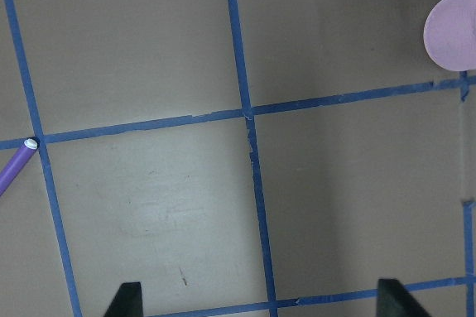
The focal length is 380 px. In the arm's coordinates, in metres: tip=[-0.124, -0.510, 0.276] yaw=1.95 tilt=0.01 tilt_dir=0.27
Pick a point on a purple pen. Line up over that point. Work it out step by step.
Purple pen: at (21, 156)
Spot straight below the gripper: (240, 169)
Offset right in the image: about -0.245 m
Offset up in the image: about 0.021 m
Image right, in the arm's axes = (cos(yaw), sin(yaw)) = (cos(1.95), sin(1.95)) = (-0.370, 0.929)
Image up, in the arm's axes = (-sin(yaw), cos(yaw)) = (-0.929, -0.370)
Move = offset right * image right + offset up * image up = -0.245 * (-0.370, 0.929) + 0.021 * (-0.929, -0.370) = (0.071, -0.235) m
Target = tip + move = (-0.124, -0.510) + (0.071, -0.235) = (-0.053, -0.745) m
Distance to move = sqrt(0.071^2 + (-0.235)^2) = 0.245 m
Lined up to begin with (within 0.02 m)? 0.245 >= 0.02, so no
